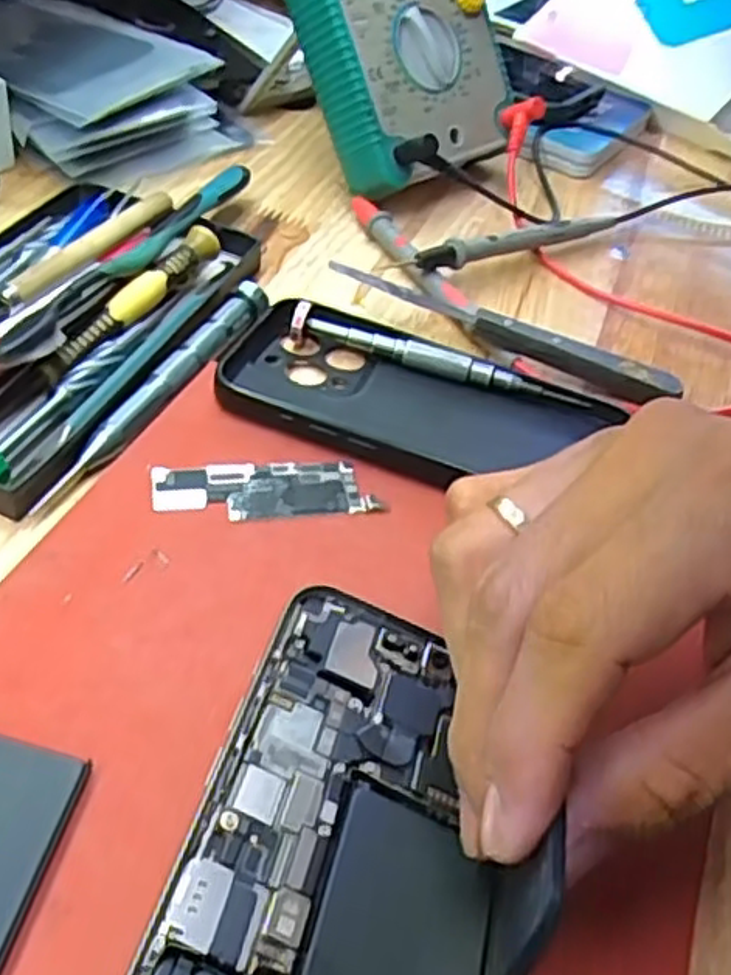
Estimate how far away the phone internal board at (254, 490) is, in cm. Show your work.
Edges: (151, 506), (380, 500)
Real size across the line of sight ~ 7.4 cm
Size in the image = sqrt((380 - 151)**2 + (506 - 500)**2) = 229 px
Focal length ~ 890 px
Distance from the camera = focal length * real size / size in the image = 890 * 7.4 / 229 = 28.8 cm
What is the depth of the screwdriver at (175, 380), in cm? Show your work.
Edges: (77, 471), (262, 289)
Real size across the line of sight ~ 9.5 cm
Size in the image = sqrt((262 - 77)**2 + (471 - 289)**2) = 260 px
Distance from the camera = focal length * real size / size in the image = 890 * 9.5 / 260 = 32.5 cm
